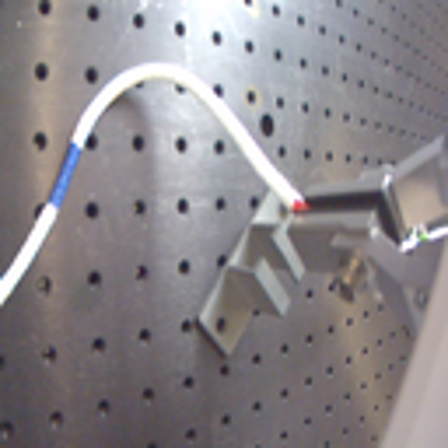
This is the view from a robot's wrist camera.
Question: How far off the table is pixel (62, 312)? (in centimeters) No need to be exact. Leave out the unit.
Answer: 0

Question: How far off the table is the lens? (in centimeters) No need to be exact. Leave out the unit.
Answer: 17

